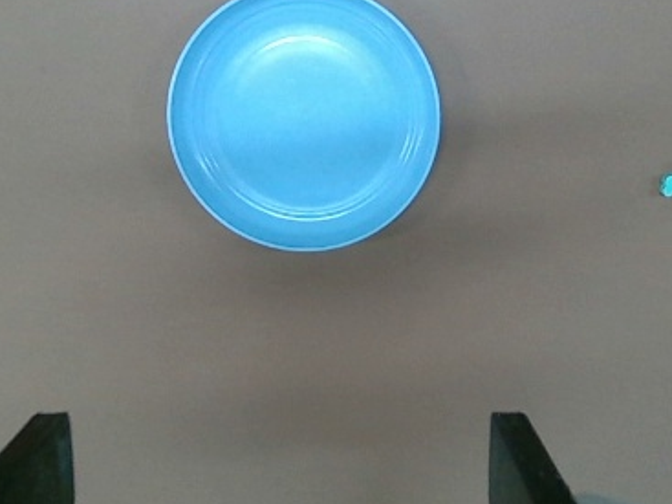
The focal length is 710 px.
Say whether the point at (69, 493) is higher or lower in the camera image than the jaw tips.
Lower.

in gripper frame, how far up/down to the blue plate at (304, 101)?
Up: 2.9 inches.

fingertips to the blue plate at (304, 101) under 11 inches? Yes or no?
No.

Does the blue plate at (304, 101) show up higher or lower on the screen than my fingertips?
Higher.

